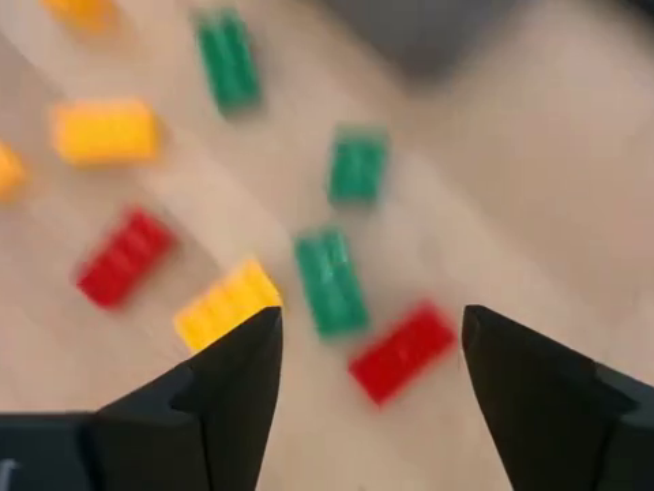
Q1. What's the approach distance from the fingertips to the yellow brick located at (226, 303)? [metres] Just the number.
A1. 0.14

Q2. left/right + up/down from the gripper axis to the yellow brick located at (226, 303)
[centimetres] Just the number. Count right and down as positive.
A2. [-7, 7]

